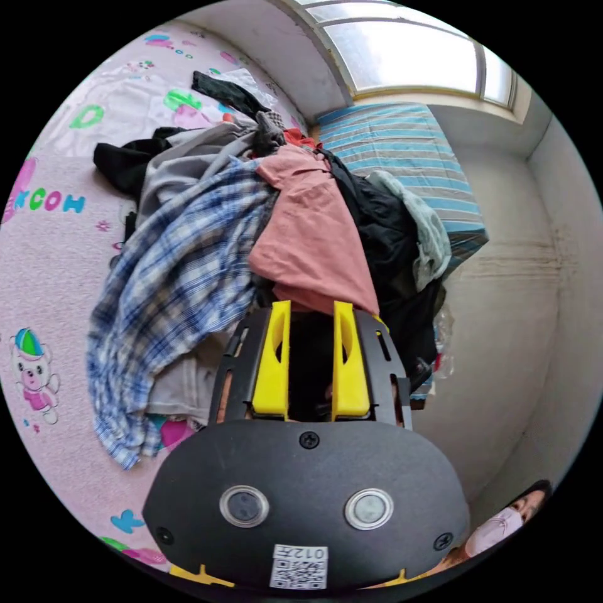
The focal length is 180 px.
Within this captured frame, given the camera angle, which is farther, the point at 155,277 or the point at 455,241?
the point at 455,241

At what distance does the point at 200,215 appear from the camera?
0.687 feet

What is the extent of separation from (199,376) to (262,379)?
0.885ft

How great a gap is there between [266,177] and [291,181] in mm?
47

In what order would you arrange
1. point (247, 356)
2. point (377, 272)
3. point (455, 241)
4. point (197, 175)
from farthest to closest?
1. point (455, 241)
2. point (377, 272)
3. point (197, 175)
4. point (247, 356)

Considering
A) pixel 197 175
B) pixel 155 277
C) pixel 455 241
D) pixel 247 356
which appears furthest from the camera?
pixel 455 241

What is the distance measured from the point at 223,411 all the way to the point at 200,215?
257mm

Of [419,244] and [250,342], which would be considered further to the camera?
[419,244]

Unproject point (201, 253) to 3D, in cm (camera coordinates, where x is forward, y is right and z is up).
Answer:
(22.5, -14.9, 7.7)

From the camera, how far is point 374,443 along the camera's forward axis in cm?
4.4

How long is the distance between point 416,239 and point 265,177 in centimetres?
37.5

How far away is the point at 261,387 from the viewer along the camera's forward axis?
69 millimetres

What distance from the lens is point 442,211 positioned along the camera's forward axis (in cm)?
67.9

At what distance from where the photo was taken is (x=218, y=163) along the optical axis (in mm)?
234

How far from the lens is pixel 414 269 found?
38.4 centimetres

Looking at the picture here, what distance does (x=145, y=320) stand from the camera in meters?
0.196

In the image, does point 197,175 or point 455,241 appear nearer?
point 197,175

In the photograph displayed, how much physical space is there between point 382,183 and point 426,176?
0.618m

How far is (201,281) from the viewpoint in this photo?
229 millimetres

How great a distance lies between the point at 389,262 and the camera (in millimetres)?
352

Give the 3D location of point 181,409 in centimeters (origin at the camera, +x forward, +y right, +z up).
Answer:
(24.2, -22.3, -18.6)

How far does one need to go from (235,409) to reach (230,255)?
0.244m

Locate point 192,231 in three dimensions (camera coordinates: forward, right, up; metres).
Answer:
(0.202, -0.154, 0.104)
